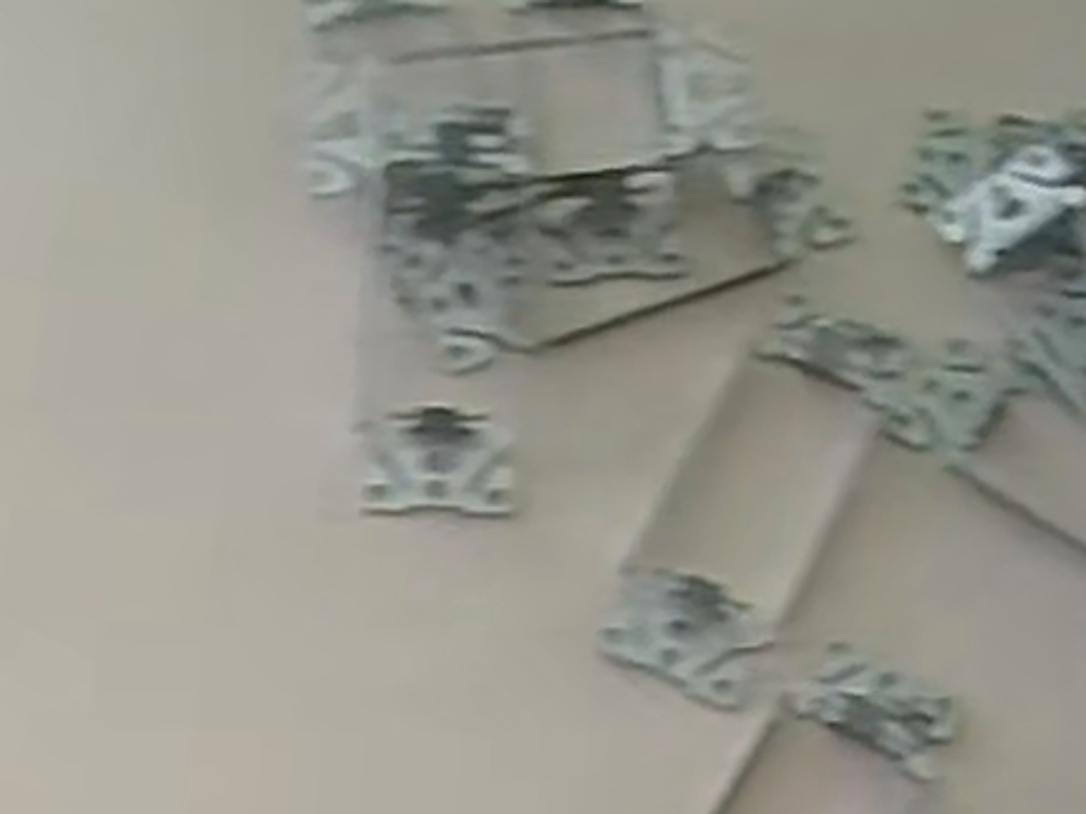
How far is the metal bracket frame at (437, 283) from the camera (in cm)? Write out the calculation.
Edges: (457, 104), (437, 510)
Actual size: about 9.2 cm
Apparent size = sqrt((457 - 437)^2 + (510 - 104)^2) = 406 px
Focal length: about 1900 px
Depth = focal length * actual size / apparent size = 1900 * 9.2 / 406 = 43.1 cm
